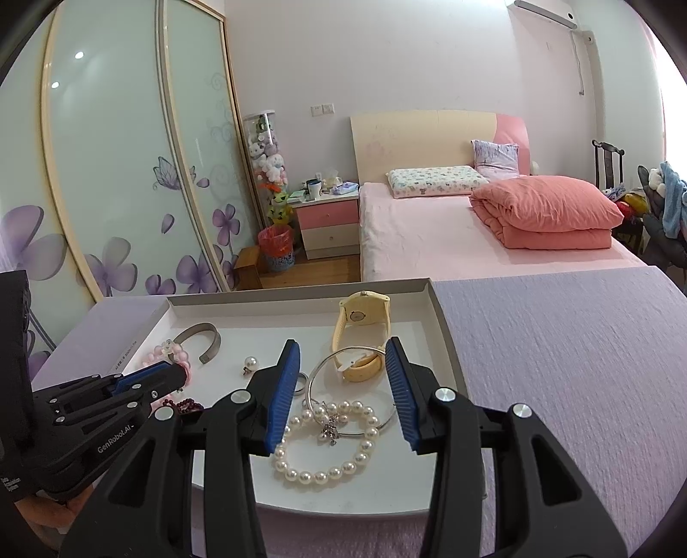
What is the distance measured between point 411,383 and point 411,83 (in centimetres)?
218.9

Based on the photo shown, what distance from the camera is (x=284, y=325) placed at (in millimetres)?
273

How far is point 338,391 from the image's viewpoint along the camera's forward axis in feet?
0.64

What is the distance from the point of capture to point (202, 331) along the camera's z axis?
27.8cm

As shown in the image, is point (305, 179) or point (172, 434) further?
point (305, 179)

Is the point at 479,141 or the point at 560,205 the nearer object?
the point at 560,205

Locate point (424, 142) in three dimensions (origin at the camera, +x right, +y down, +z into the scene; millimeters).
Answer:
(621, -1032, 1747)

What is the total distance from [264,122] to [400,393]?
6.739 feet

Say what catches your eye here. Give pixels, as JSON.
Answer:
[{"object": "white pearl bracelet", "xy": [331, 442]}]

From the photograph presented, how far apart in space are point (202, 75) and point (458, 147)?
1.97m

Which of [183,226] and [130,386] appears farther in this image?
[183,226]

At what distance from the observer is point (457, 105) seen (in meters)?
1.61

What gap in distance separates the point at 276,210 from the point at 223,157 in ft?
1.94

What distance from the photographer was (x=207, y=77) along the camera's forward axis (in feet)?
4.18

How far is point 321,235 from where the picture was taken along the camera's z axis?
6.278 feet

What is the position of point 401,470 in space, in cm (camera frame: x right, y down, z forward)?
(3.7, 12.2, 13.3)

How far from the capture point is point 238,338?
26.5cm

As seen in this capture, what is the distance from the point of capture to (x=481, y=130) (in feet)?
5.37
